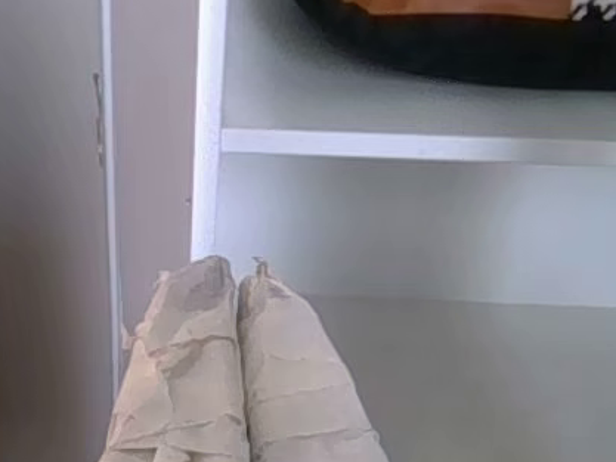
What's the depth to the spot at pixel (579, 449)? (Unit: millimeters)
1043 mm
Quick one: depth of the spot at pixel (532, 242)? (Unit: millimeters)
1228 mm
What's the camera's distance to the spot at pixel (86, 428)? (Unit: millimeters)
587 mm
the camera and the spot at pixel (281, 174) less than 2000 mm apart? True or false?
true
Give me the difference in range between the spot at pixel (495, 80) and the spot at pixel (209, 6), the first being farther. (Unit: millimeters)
129 mm
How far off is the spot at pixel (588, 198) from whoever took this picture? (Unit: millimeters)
1206 mm
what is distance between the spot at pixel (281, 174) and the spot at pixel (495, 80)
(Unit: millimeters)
483 mm
